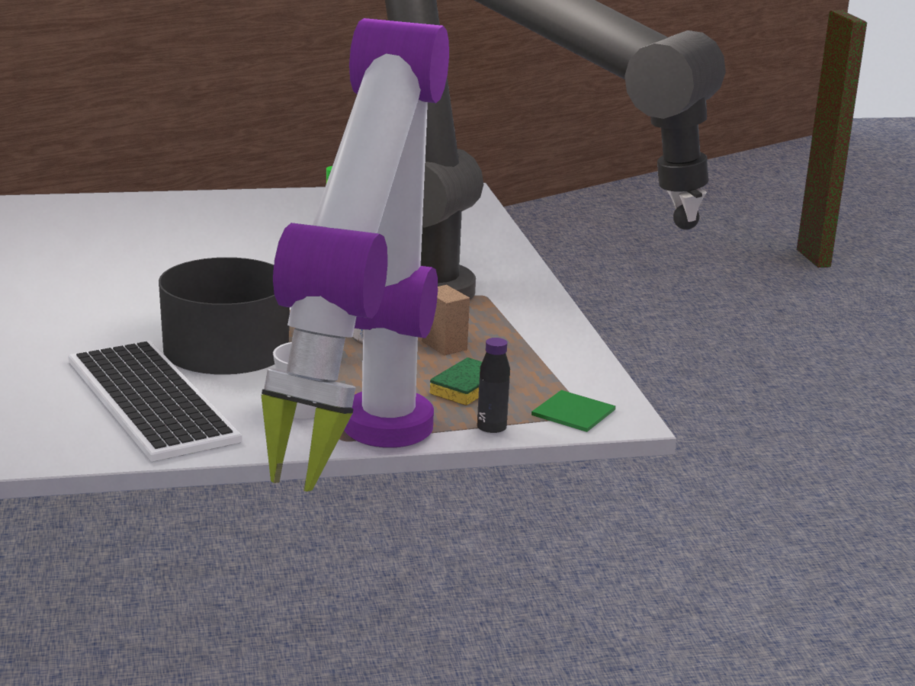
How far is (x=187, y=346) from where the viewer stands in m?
2.282

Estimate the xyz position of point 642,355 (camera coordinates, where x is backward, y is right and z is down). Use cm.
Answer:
(-465.1, 56.4, 3.8)

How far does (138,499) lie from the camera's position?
12.208ft

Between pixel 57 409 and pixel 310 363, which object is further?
pixel 57 409

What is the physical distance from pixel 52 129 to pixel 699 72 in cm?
286.9

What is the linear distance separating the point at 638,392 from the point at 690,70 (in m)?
0.484

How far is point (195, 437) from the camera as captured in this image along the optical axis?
6.773 ft

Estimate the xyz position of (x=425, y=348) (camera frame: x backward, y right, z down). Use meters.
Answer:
(-2.407, -0.050, 0.009)

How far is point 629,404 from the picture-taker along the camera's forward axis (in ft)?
7.397

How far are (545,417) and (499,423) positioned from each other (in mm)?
83

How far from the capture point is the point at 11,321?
244.2 centimetres

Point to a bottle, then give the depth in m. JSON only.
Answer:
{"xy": [493, 387], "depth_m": 2.119}

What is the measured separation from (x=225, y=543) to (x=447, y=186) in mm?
1396

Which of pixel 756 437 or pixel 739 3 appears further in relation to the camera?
pixel 739 3

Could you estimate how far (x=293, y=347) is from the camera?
5.639 ft

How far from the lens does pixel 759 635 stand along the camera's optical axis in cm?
329.6

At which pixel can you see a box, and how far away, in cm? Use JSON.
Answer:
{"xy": [449, 322], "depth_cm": 236.7}

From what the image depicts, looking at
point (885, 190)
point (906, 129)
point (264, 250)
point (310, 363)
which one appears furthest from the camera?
point (906, 129)

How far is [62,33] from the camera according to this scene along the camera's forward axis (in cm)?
448.5
